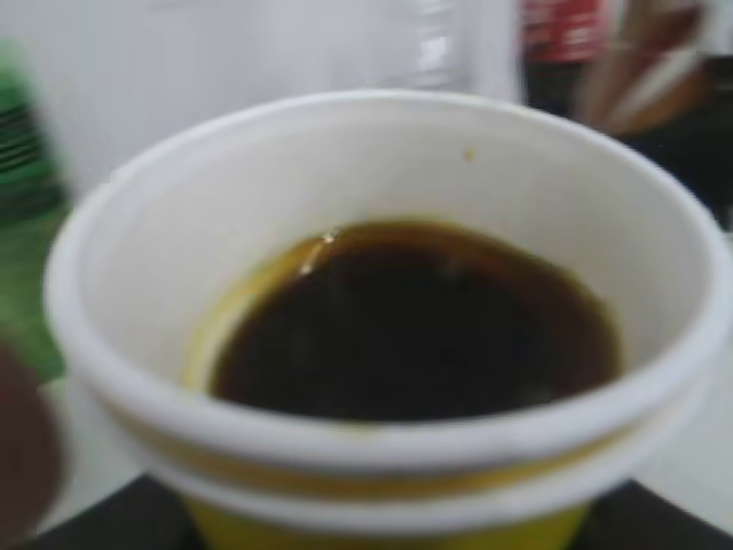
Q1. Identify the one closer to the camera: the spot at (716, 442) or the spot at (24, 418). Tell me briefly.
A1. The spot at (24, 418), by the look of it.

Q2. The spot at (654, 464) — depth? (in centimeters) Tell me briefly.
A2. Looks like 22.9 cm.

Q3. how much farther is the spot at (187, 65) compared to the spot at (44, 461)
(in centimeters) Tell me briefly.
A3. By about 9.9 cm.

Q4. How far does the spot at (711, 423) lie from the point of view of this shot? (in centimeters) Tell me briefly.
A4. Approximately 24.4 cm.

